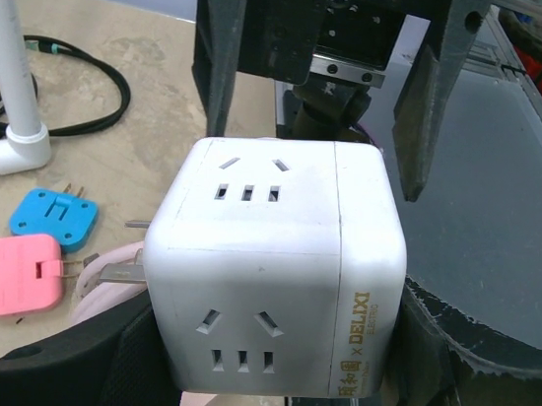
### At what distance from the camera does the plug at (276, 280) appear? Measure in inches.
About 3.6 inches.

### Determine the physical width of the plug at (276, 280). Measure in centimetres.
About 5.7 centimetres.

